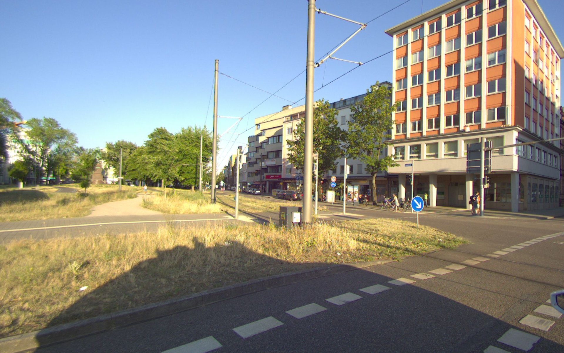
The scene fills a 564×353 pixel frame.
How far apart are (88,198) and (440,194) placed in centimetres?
4073

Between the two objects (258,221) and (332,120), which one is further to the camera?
(332,120)

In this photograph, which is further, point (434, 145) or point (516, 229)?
point (434, 145)

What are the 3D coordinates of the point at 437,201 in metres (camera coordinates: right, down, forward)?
(19.89, 2.84, 37.47)

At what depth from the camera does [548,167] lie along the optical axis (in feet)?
136

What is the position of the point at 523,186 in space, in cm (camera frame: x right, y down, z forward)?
(2834, 93, 3419)

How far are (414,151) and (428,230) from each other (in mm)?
29201

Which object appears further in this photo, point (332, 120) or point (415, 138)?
point (332, 120)

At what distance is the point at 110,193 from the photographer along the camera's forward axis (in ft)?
105

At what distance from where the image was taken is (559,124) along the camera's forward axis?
49791 millimetres

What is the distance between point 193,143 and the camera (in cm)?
7055

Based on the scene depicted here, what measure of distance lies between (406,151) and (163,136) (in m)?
64.8

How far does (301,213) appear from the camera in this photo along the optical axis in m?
9.12

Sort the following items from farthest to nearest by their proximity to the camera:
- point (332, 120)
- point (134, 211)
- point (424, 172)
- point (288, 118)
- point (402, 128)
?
point (288, 118)
point (332, 120)
point (424, 172)
point (402, 128)
point (134, 211)

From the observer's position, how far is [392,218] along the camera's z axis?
12.7 meters

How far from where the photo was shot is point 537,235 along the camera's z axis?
913cm

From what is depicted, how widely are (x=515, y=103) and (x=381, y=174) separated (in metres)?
19.3

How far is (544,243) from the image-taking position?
7795mm

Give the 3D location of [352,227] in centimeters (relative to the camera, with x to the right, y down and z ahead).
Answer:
(233, 160, 994)

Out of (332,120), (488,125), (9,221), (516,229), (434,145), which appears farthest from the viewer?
(332,120)

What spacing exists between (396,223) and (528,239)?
152 inches

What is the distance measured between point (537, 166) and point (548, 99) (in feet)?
54.4

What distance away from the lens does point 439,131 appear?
33168 millimetres
